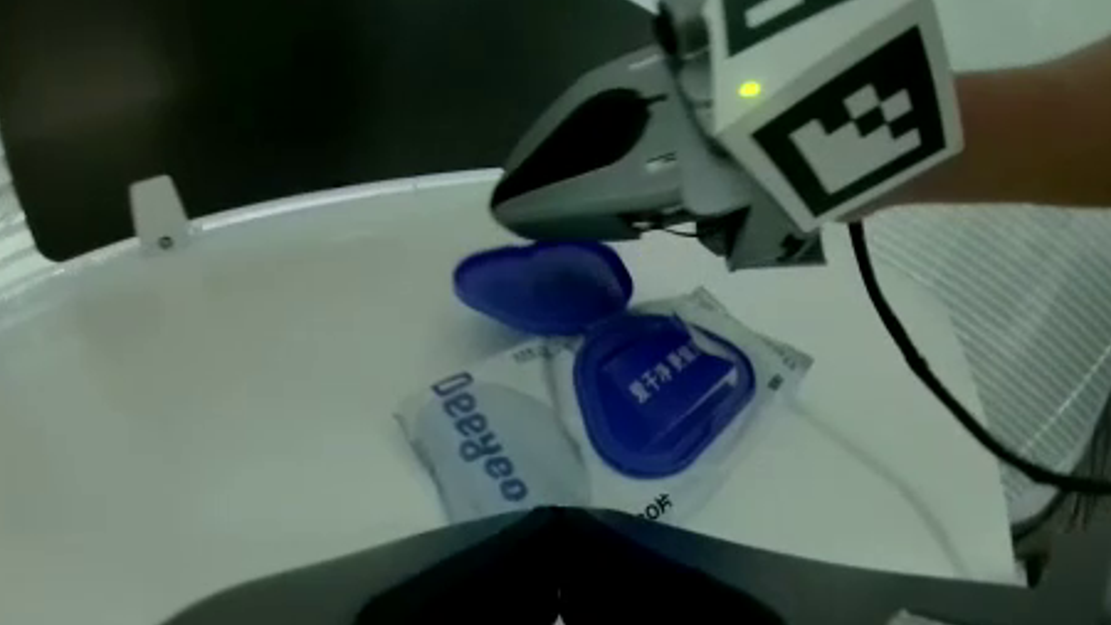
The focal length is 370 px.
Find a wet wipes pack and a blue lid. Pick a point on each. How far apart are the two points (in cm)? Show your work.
Wet wipes pack: pixel (620, 408), depth: about 15.3 cm
Blue lid: pixel (544, 290), depth: about 18.6 cm
Gap across the image: about 6.3 cm
Depth gap = 18.6 - 15.3 = 3.3 cm
Total distance = sqrt(gap across the image^2 + depth gap^2) = sqrt(6.3^2 + 3.3^2) = 7.1 cm
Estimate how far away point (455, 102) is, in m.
0.330
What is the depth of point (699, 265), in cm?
35.4
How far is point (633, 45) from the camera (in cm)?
44.0
